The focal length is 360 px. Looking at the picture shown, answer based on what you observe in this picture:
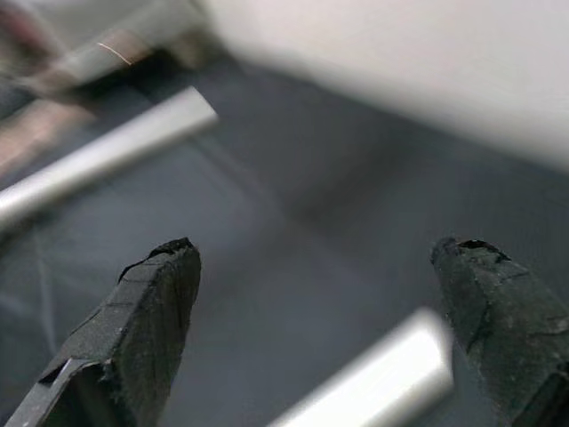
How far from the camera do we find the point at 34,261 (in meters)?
0.439

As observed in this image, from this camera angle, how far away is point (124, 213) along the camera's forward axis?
429mm

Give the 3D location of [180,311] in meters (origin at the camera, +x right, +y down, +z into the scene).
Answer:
(-0.025, 0.025, 0.089)

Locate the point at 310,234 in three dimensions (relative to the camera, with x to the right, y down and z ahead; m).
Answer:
(0.023, 0.020, 0.298)

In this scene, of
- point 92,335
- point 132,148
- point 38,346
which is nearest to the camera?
point 92,335

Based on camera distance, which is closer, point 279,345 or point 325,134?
point 279,345

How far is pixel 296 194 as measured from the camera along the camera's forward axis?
33.7 cm

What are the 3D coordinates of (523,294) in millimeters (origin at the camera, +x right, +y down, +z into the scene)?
(48, 17, 72)

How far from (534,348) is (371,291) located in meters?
0.185

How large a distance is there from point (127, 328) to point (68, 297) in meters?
0.368

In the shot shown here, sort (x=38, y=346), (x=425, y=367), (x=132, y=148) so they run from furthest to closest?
(x=132, y=148), (x=38, y=346), (x=425, y=367)

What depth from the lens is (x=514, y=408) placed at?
0.221ft

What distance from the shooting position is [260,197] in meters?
0.353

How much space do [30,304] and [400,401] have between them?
388 mm

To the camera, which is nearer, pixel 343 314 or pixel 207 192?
pixel 343 314

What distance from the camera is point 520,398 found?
0.065 metres

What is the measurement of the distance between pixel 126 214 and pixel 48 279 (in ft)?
0.357

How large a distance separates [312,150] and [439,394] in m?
0.247

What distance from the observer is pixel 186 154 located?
464 mm

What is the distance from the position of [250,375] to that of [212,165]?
0.840 feet

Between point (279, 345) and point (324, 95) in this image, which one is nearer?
point (279, 345)

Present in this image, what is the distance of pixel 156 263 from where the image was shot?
0.276ft

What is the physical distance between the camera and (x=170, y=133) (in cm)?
50.6
